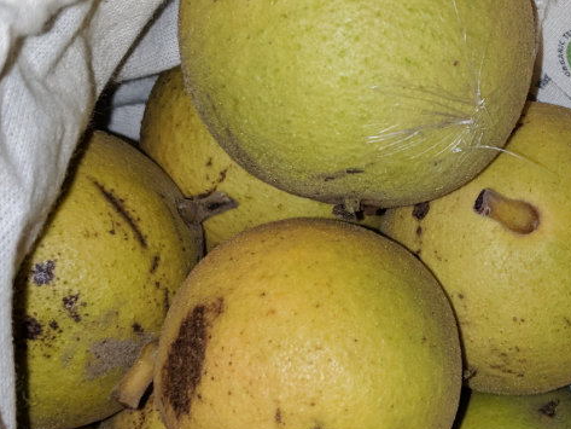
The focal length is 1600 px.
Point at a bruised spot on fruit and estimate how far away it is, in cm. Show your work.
Position in the image: (187, 358)
Edges: (172, 410), (203, 303)
Size in the image = sqrt((203 - 172)**2 + (410 - 303)**2) = 111 px
Actual size ~ 1.8 cm
Distance = focal length * actual size / size in the image = 1600 * 1.8 / 111 = 25.9 cm
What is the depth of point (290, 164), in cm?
26.6
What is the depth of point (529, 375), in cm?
29.3
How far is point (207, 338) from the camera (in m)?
0.261
